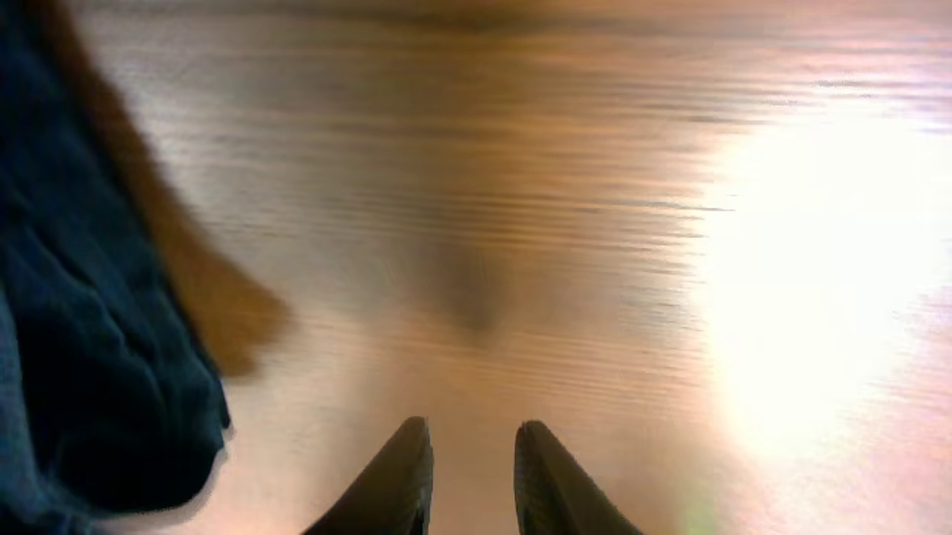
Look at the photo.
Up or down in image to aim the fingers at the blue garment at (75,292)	up
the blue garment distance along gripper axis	2.8 cm
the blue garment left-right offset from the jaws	9.4 cm to the left
